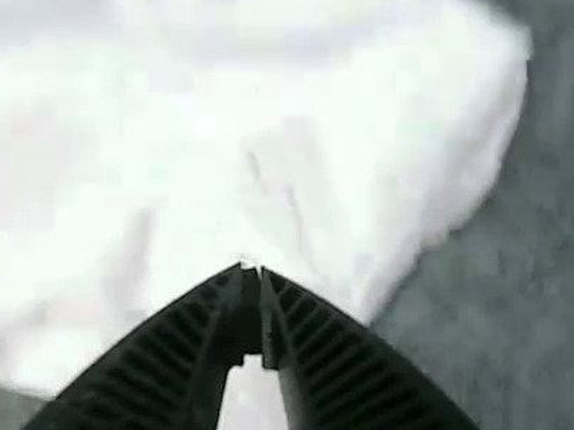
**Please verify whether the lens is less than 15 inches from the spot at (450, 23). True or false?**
true

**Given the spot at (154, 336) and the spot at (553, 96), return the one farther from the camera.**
the spot at (553, 96)

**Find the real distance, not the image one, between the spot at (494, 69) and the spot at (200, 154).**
about 3.3 inches

